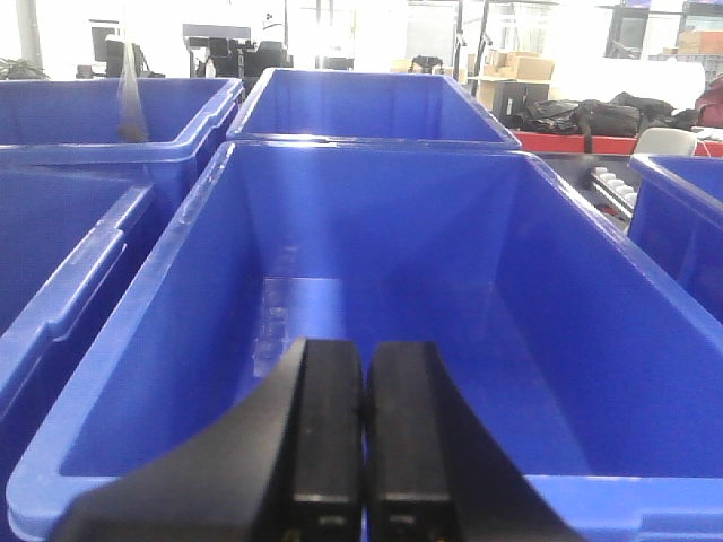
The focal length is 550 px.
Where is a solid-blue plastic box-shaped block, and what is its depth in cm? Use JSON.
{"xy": [292, 104], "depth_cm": 102.8}
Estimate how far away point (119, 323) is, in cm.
29.9
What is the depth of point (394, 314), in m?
0.61
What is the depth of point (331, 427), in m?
0.09
